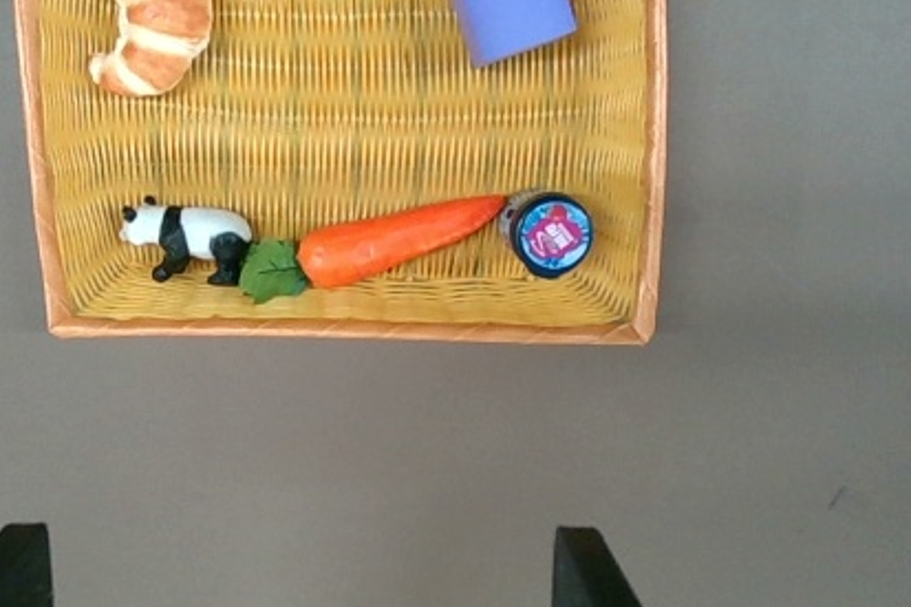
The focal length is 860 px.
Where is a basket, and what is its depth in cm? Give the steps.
Position in the image: (336, 102)
Edges: (25, 110), (665, 110)
Span in the image = 665 - 25 = 640 px
True span ≈ 39.8 cm
Distance from the camera = focal length · true span / span in the image = 860 · 39.8 / 640 = 53.5 cm
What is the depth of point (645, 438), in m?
0.62
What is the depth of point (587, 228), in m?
0.51
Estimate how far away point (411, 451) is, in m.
0.63
